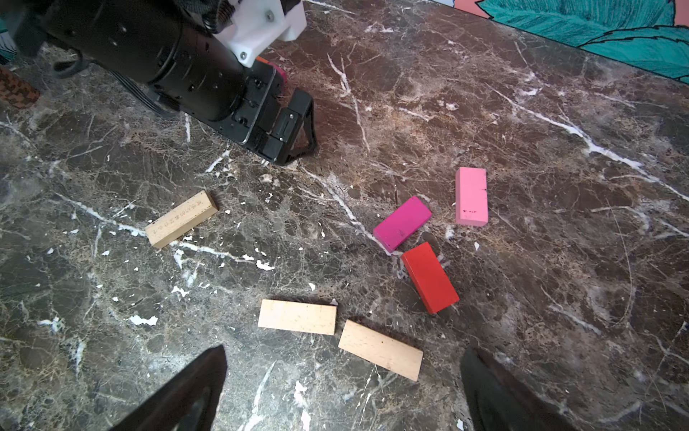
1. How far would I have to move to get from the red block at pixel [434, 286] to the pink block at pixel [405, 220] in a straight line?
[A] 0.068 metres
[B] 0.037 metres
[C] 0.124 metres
A
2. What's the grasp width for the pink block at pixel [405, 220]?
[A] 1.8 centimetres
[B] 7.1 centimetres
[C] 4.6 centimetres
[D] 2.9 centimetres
D
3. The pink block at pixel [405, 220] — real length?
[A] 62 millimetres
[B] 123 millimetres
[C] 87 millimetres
A
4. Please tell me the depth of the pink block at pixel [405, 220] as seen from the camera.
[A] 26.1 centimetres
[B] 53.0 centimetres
A
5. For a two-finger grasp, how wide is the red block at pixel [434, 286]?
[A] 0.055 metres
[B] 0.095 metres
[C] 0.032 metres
C
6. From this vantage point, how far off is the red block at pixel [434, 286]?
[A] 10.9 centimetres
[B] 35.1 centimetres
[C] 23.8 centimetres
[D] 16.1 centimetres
C
